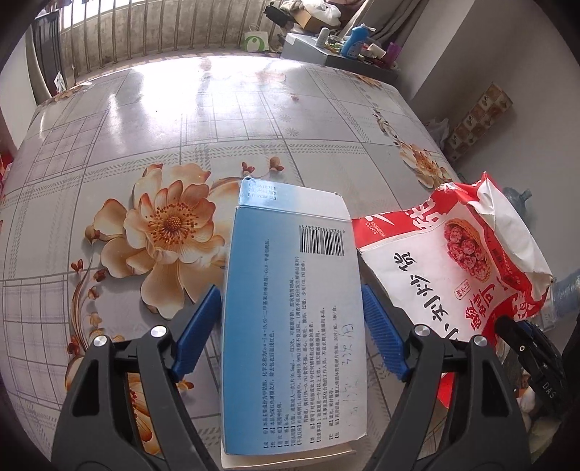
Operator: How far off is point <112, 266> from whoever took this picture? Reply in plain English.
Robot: Point <112, 266> sits about 106 millimetres away.
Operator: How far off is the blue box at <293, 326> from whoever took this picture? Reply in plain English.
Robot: The blue box at <293, 326> sits about 86 millimetres away.
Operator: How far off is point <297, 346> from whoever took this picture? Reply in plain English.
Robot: Point <297, 346> sits about 82 millimetres away.
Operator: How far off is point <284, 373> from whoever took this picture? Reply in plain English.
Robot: Point <284, 373> sits about 74 millimetres away.
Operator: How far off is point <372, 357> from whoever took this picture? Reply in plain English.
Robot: Point <372, 357> sits about 125 millimetres away.
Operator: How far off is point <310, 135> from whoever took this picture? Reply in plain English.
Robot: Point <310, 135> sits about 219 millimetres away.
